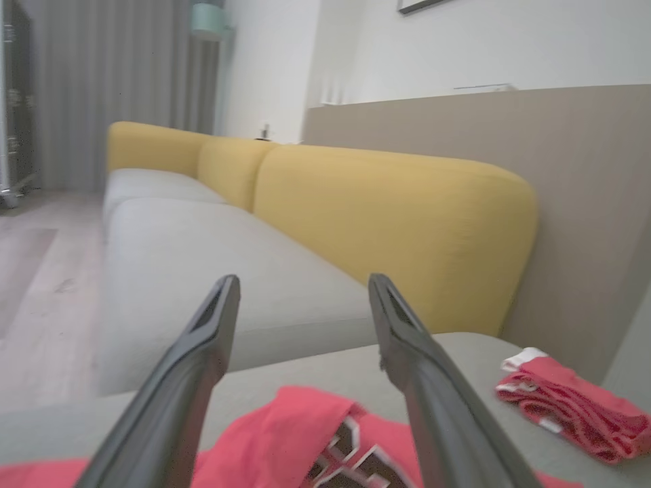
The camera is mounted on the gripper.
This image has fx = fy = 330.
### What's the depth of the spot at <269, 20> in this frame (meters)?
About 2.215 meters

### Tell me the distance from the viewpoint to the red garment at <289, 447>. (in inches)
About 8.3 inches

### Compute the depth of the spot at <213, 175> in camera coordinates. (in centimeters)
About 209.3 centimeters

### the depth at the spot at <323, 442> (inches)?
About 8.7 inches

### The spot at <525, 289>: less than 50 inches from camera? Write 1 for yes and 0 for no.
1

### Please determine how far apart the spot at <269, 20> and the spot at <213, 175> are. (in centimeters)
About 110.9 centimeters

